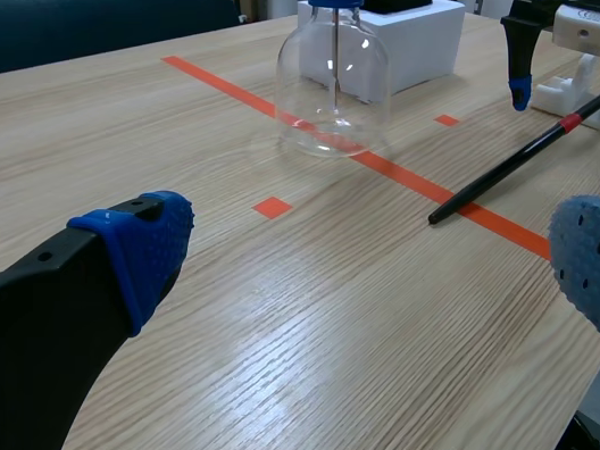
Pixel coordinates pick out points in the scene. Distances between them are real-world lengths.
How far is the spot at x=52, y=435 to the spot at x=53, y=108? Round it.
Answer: About 43 cm apart.
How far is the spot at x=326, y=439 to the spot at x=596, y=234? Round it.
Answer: About 14 cm apart.
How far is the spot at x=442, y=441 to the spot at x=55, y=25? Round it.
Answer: About 65 cm apart.
